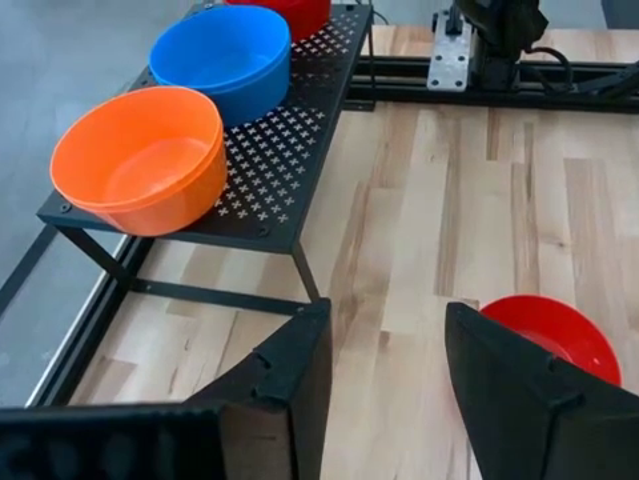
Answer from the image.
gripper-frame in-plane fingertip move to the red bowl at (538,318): right 147 mm, down 129 mm
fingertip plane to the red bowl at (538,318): 228 mm
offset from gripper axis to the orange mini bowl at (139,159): left 185 mm, up 1 mm
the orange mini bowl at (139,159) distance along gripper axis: 252 mm
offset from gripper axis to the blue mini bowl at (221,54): left 137 mm, up 86 mm
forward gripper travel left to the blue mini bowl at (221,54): 347 mm
